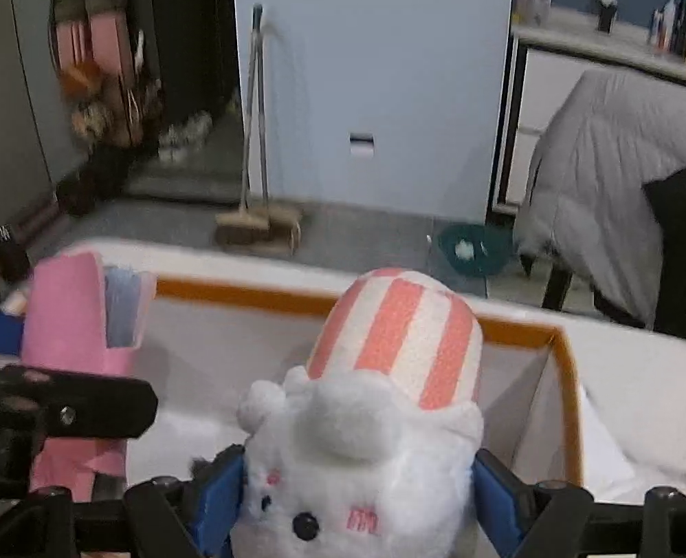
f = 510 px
(1) Report the depth value at the plush toy seen at <361, 457>.
Solution: 0.11 m
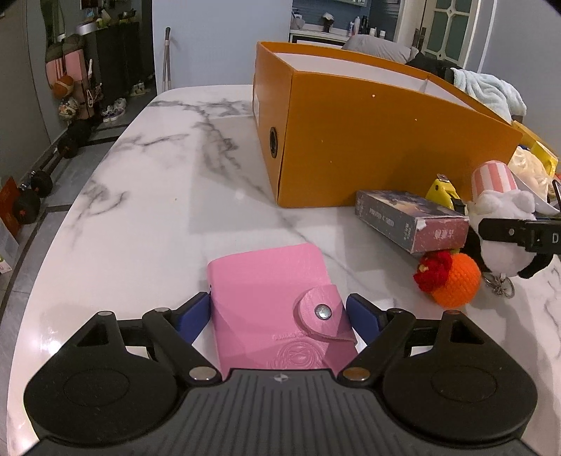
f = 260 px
(2) Report the depth value at the orange knitted ball seen at <452, 277>.
Solution: 0.15 m
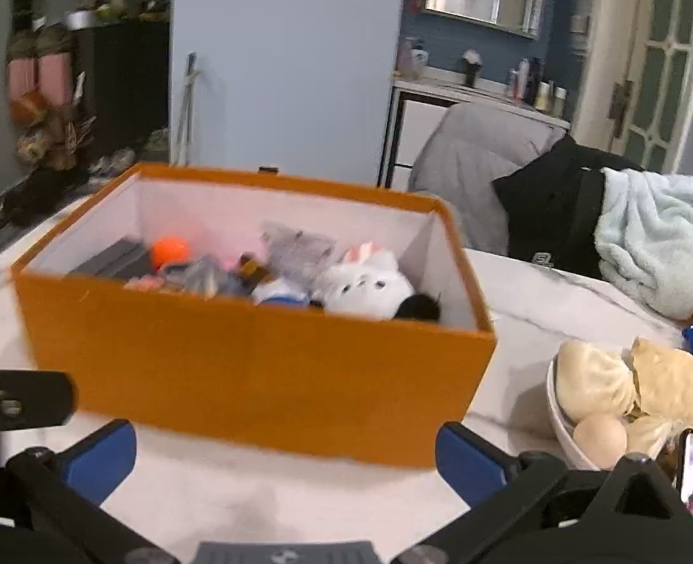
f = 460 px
(3) Report the depth value at the food bowl seen at <561, 429>.
Solution: 0.30 m
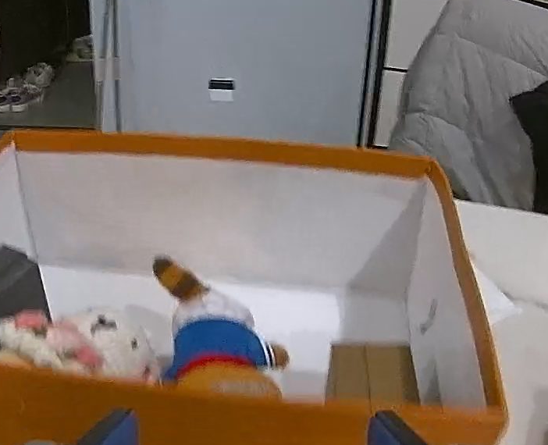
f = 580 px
(4) Report the depth value at the point at <274, 37>.
Solution: 1.82 m
